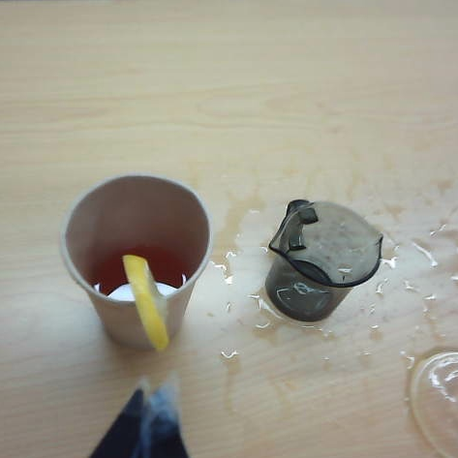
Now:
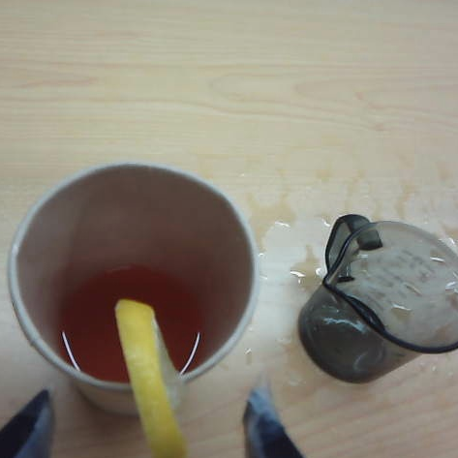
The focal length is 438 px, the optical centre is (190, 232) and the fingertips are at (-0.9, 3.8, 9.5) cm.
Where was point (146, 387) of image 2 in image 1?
[140, 294]
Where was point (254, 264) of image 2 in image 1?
[210, 232]
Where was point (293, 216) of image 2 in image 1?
[264, 205]
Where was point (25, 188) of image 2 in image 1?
[60, 197]
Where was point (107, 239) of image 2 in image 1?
[120, 226]
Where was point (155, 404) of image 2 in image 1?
[145, 302]
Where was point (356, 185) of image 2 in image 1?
[315, 177]
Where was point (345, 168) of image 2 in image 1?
[306, 165]
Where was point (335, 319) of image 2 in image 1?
[286, 274]
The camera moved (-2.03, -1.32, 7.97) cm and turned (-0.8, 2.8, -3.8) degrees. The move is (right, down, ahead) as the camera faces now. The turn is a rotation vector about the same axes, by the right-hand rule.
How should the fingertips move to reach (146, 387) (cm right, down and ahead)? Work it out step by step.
In image 1: (140, 294)
Lens distortion: small
With the camera's turn undone = (140, 294) rotated by (0.8, -2.8, 3.8) degrees = (114, 284)
Disparity in y = 284 - 387 = -103 px
Pixels from centre = 284 - 232 = 52 px
Depth = (focal length * move down - pixels from centre * move ahead) / disparity = (438 * (-1.32) - 52 * 7.97) / (-103) = (-578.16 - 414.44) / (-103) = -992.6 / (-103) = 9.6 cm
Right of the camera = (x - centre x) * depth / focal length = (146 - 190) * 9.6 / 438 = -1.0 cm
Down from the camera = (y - centre y) * depth / focal length = (387 - 232) * 9.6 / 438 = 3.4 cm
Offset = (right, down, depth) - fingertips = (-1.0, 3.4, 9.6) - (-0.9, 3.8, 9.5) = (-0.1, -0.4, 0.1) cm
Between the fingers? yes
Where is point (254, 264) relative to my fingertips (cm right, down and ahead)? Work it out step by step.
In image 1: (210, 232)
Lens distortion: small
With the camera's turn undone = (210, 232) rotated by (0.8, -2.8, 3.8) degrees = (189, 227)
Disparity in x = 189 - 254 = -65 px
Pixels from centre = 189 - 190 = -1 px
Depth = (focal length * move right - pixels from centre * move ahead) / disparity = (438 * (-2.03) - (-1) * 7.97) / (-65) = (-889.14 - (-7.97)) / (-65) = -881.17 / (-65) = 13.6 cm
Right of the camera = (x - centre x) * depth / focal length = (254 - 190) * 13.6 / 438 = 2.0 cm
Down from the camera = (y - centre y) * depth / focal length = (264 - 232) * 13.6 / 438 = 1.0 cm
Offset = (right, down, depth) - fingertips = (2.0, 1.0, 13.6) - (-0.9, 3.8, 9.5) = (2.9, -2.8, 4.1) cm
Between the fingers? no
